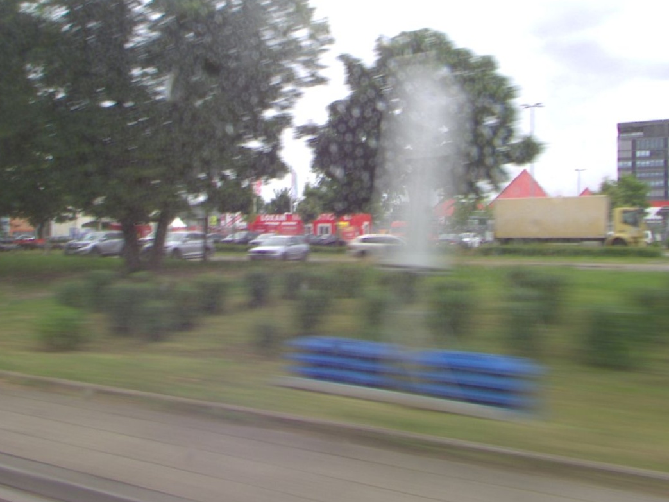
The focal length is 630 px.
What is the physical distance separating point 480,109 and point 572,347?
14329 mm

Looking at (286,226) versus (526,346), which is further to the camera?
(286,226)

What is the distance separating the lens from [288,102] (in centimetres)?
2236

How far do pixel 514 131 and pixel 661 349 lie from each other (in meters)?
15.6

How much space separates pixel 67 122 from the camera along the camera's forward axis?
18848 millimetres

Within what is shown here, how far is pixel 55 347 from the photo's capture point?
24.5 ft

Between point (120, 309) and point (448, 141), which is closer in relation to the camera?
point (448, 141)

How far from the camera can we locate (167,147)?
19.3 m

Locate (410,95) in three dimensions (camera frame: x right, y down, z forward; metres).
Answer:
(2.43, -4.86, 20.57)

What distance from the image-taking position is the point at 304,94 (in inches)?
875

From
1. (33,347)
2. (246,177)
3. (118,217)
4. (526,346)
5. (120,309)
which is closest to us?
(526,346)

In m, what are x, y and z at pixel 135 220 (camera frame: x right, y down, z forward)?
(-6.21, -0.91, 19.11)

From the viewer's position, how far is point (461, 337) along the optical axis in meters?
8.26

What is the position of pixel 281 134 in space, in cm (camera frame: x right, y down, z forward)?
(-235, -492, 2740)

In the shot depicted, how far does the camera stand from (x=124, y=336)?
9.38 m

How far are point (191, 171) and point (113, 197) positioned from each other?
2.56 m

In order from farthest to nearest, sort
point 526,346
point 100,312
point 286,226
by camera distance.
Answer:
point 286,226 > point 100,312 > point 526,346

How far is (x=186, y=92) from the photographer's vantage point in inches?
775

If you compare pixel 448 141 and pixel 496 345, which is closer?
pixel 448 141

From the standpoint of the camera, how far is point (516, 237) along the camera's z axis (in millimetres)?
41853

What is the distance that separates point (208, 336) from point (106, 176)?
11437 millimetres

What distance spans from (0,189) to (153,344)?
40.5 feet

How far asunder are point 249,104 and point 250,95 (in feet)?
9.36
